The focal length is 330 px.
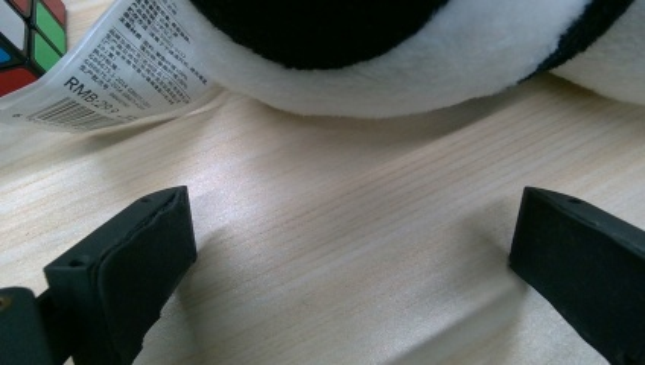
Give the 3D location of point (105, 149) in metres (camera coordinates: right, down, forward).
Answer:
(-0.076, -0.012, 0.115)

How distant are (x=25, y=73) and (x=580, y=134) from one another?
0.632ft

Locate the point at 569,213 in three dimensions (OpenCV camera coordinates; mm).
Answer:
(51, 6, 68)

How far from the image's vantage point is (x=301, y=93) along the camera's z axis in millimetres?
75

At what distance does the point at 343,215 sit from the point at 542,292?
5.4cm

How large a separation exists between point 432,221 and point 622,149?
0.241ft

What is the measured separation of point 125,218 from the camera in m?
0.068

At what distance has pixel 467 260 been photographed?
9.6 centimetres

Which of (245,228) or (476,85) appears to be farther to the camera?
(245,228)

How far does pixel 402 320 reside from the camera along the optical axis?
9.0 cm

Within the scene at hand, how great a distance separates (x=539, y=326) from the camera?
0.088 meters

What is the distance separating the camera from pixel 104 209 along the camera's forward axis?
105mm

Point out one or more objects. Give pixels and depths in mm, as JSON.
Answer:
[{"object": "printed tag", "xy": [114, 67], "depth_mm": 89}]

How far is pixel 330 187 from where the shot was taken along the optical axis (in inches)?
4.22

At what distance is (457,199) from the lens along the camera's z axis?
4.13 inches

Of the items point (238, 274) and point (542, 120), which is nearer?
point (238, 274)

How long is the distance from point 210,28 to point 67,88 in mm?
46

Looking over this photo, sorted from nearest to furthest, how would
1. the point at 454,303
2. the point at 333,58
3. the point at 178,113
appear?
the point at 333,58, the point at 454,303, the point at 178,113
